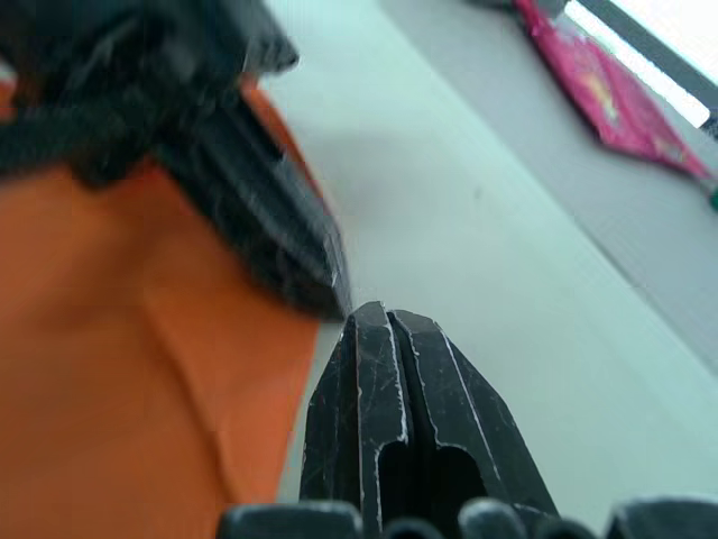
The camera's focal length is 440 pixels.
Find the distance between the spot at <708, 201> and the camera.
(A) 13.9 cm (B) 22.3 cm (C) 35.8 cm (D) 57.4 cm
(C) 35.8 cm
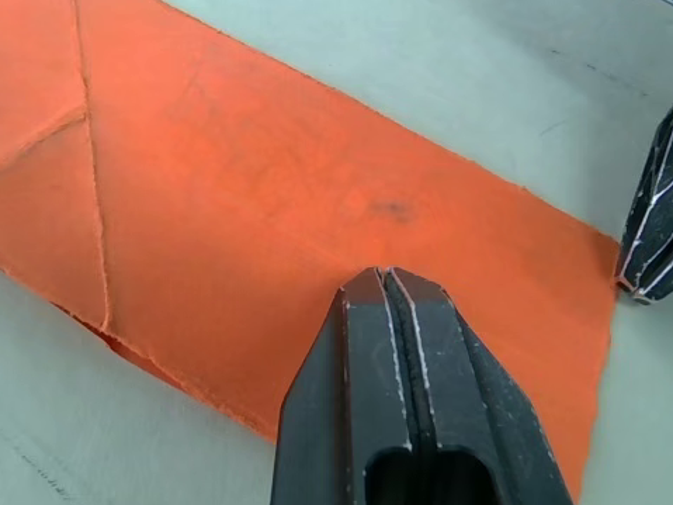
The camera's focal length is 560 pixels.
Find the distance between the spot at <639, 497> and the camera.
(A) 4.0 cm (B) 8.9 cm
(B) 8.9 cm
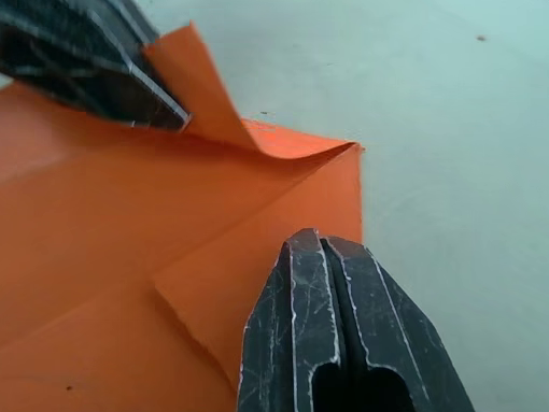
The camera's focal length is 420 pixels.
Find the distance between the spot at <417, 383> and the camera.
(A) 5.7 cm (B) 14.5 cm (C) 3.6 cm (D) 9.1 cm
(A) 5.7 cm
